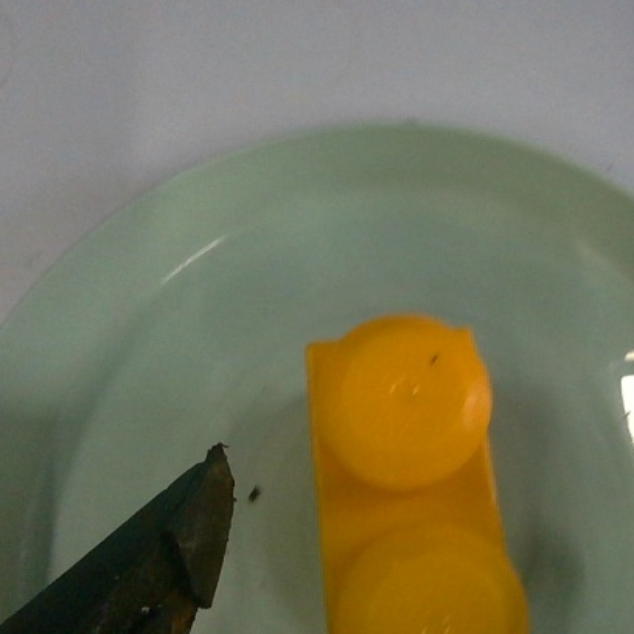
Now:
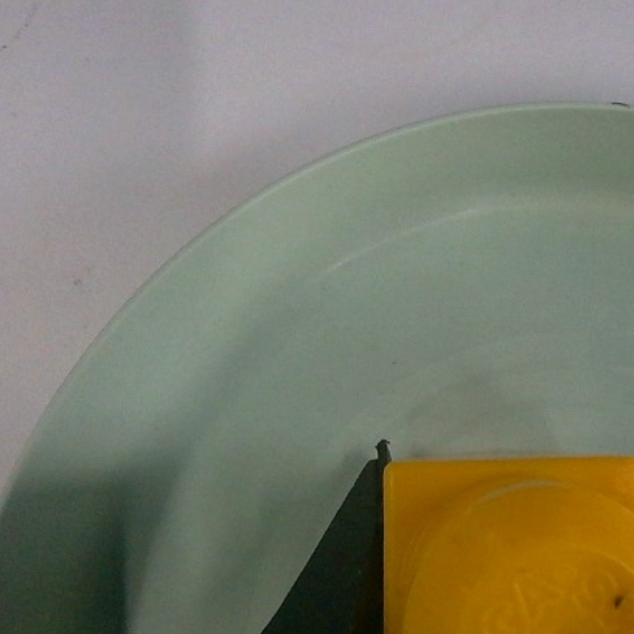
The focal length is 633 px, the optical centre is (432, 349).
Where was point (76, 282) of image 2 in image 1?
[25, 269]
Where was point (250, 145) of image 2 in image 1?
[163, 172]
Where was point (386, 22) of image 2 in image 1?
[268, 87]
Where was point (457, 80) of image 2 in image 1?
[320, 125]
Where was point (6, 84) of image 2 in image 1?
out of view
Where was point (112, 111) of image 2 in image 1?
[60, 150]
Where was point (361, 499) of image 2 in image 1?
on the gripper
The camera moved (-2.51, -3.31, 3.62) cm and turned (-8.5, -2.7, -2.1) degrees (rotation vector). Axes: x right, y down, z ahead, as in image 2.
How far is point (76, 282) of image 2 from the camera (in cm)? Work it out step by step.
Match in image 1: (25, 269)
Lens distortion: small
Corrected for the turn = (25, 269) rotated by (8.5, 2.7, 2.1) degrees = (59, 160)
Shift in y = 160 − 282 = -122 px
Pixels from centre = 160 − 349 = -189 px
Depth = (focal length × move down − pixels from centre × move ahead) / shift = (633 × (-3.31) − (-189) × 3.62) / (-122) = (-2095.23 − (-684.18)) / (-122) = -1411.05 / (-122) = 11.6 cm
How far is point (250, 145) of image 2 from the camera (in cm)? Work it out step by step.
Match in image 1: (163, 172)
Lens distortion: small
Corrected for the turn = (163, 172) rotated by (8.5, 2.7, 2.1) degrees = (192, 60)
Shift in y = 60 − 145 = -85 px
Pixels from centre = 60 − 349 = -289 px
Depth = (focal length × move down − pixels from centre × move ahead) / shift = (633 × (-3.31) − (-289) × 3.62) / (-85) = (-2095.23 − (-1046.18)) / (-85) = -1049.05 / (-85) = 12.3 cm
